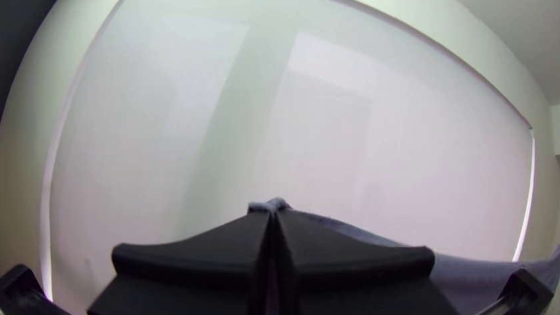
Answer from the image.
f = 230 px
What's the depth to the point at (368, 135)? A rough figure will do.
It's roughly 21 in from the lens.
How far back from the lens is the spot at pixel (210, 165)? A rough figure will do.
Looks like 20 in.
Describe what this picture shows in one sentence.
A wide, distorted view past black gripper parts shows a large pale, glossy panel set in a cream surround, with some bluish-grey fabric-like material near the bottom.
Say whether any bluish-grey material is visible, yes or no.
Yes, near the bottom.
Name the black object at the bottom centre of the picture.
The gripper's fingers.
